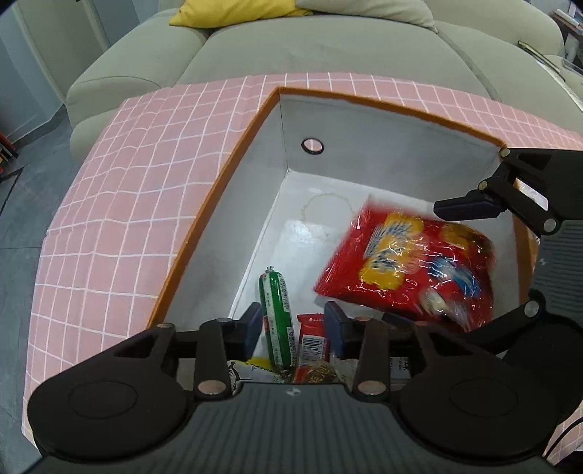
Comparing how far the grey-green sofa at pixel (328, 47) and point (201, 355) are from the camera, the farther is the grey-green sofa at pixel (328, 47).
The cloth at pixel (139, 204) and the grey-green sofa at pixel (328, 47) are 0.48 metres apart.
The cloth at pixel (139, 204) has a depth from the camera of 0.30 metres.
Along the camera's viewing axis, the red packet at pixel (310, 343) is 0.21 metres out.
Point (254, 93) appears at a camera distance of 0.39 metres.
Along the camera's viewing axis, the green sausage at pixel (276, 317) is 0.21 metres out.
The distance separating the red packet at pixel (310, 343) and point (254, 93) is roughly 0.38 metres.
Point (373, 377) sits 0.06 metres from the camera.
